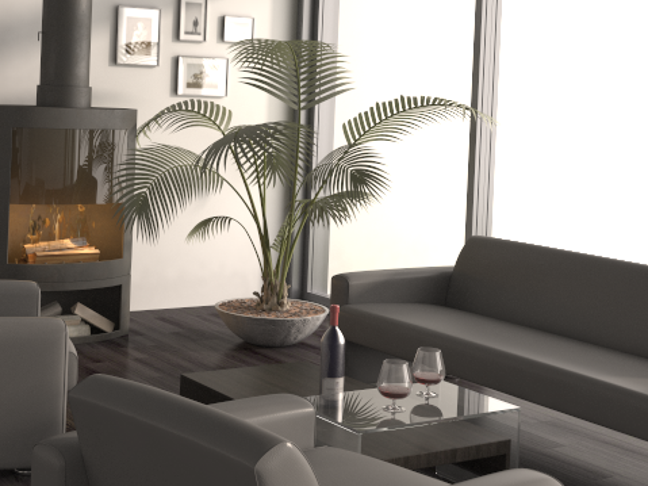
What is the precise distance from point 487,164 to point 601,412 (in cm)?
250

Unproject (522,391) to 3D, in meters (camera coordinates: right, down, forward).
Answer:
(0.73, 0.54, 4.59)

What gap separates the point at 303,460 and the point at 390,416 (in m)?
1.57

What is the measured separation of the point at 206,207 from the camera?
7.50 meters

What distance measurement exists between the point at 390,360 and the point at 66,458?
59.0 inches

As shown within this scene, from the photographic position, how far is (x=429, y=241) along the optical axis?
8.59 metres

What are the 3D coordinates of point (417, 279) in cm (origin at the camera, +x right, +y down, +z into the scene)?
(44, 17, 578)

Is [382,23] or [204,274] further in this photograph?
[382,23]

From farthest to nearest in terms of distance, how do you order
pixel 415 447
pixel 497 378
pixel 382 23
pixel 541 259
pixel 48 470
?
pixel 382 23 → pixel 541 259 → pixel 497 378 → pixel 415 447 → pixel 48 470

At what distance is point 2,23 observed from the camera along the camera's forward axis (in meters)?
6.56

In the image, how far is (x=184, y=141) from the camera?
734cm

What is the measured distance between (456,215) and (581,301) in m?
3.52

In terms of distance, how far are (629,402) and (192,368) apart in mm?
2405

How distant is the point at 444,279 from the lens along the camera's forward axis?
588 centimetres

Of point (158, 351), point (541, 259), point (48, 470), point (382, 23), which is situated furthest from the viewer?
point (382, 23)

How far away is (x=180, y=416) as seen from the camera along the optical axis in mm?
2505

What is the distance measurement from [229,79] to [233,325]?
179 centimetres

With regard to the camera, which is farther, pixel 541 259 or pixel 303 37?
pixel 303 37

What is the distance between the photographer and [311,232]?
7.80 m

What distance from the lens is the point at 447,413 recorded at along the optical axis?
402 centimetres

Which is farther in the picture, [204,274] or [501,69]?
[501,69]

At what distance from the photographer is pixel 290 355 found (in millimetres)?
6334

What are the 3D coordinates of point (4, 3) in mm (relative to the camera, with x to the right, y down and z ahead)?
(-1795, -1340, 6550)
